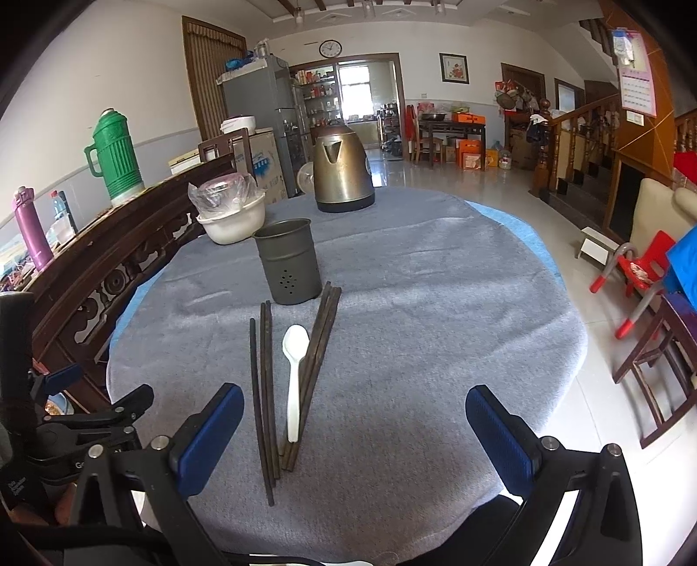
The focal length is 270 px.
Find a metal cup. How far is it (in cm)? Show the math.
Position in the image: (288, 266)
Opposite edges: (262, 267), (316, 257)
Apparent span = √((316 - 262)² + (267 - 257)²) = 55 px
Physical span ≈ 7.4 cm
Distance = focal length · physical span / apparent span = 270 · 7.4 / 55 = 36.3 cm
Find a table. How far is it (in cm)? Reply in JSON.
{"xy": [458, 305], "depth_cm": 32.9}
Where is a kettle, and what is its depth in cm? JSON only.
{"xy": [343, 168], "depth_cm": 56.6}
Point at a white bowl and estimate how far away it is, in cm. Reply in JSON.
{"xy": [233, 220], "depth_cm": 53.8}
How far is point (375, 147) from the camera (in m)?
4.250
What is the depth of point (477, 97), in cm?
312.3
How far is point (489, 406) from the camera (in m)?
0.087
